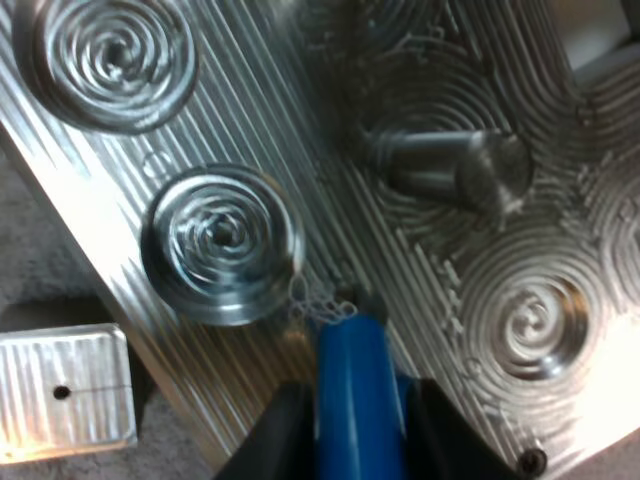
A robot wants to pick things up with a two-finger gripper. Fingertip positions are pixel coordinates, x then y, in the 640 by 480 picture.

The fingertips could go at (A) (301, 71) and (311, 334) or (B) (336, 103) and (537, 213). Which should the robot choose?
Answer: B

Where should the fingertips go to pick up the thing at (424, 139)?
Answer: [[425, 243], [448, 84]]

